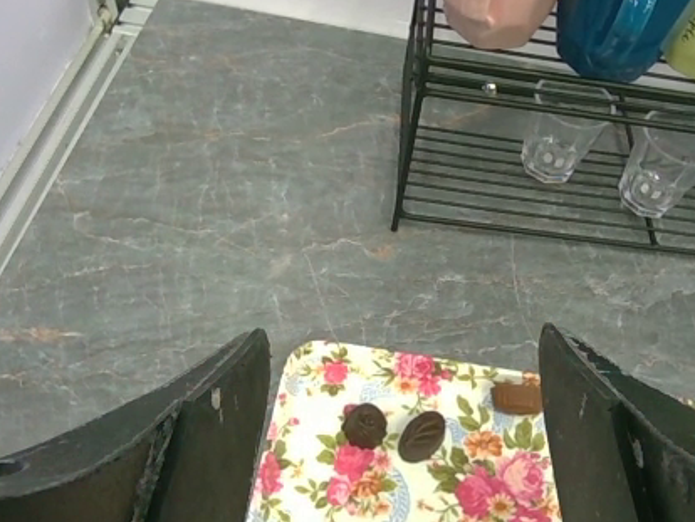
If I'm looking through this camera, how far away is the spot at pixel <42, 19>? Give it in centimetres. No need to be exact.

Approximately 61 centimetres

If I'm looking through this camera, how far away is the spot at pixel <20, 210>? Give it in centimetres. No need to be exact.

Approximately 52 centimetres

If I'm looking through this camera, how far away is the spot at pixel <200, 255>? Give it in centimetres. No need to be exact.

Approximately 50 centimetres

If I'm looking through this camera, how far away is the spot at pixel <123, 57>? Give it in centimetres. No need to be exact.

Approximately 61 centimetres

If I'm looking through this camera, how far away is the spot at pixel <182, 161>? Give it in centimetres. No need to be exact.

Approximately 55 centimetres

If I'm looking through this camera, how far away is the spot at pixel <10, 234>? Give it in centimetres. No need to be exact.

Approximately 50 centimetres

